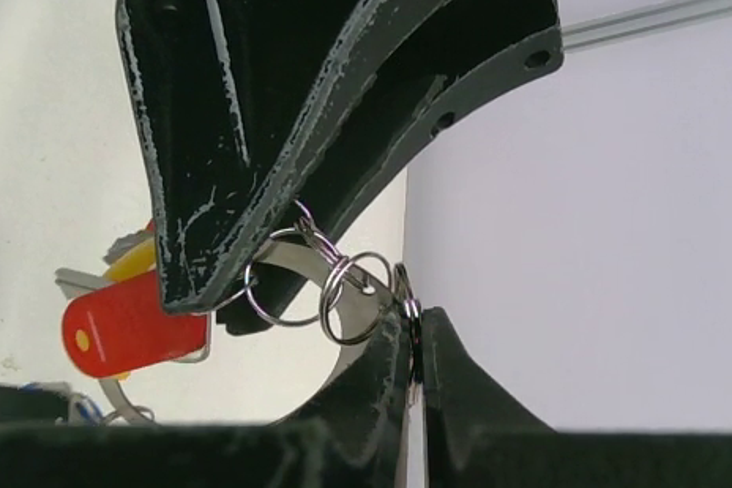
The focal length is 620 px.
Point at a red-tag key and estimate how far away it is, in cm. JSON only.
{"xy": [117, 330], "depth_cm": 15.2}
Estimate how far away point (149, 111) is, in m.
0.142
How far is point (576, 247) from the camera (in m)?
0.799
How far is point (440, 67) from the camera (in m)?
0.168
